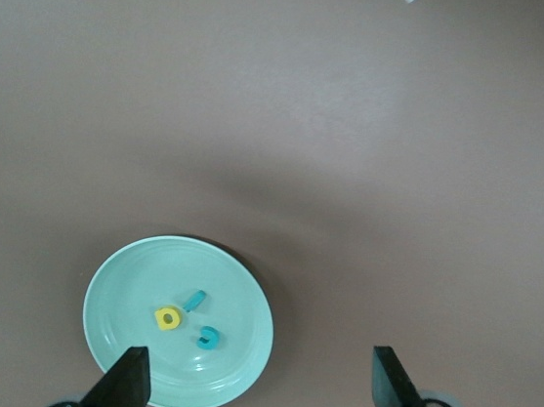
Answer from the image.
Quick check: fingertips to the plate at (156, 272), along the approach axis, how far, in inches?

9.2 in

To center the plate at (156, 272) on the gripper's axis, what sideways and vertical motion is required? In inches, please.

5.0 in left, 0.9 in down

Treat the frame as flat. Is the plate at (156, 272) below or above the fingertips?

above

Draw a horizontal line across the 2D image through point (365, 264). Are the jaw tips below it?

yes

